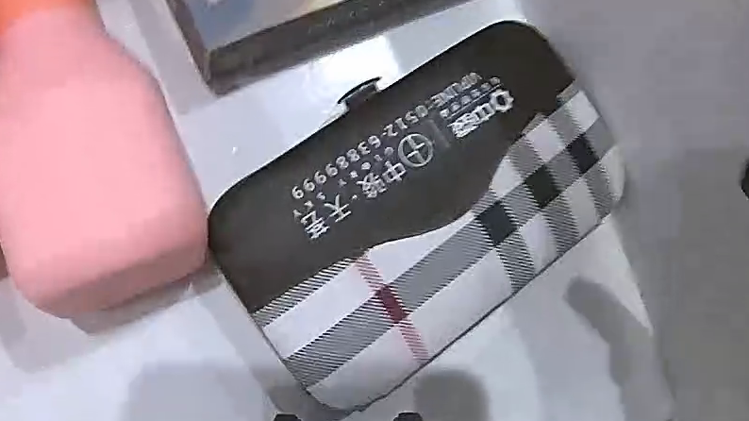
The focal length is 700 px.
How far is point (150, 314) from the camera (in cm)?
15.9
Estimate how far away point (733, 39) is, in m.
0.120
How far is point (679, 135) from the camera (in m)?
0.149
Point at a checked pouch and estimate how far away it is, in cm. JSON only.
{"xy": [376, 241], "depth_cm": 15.1}
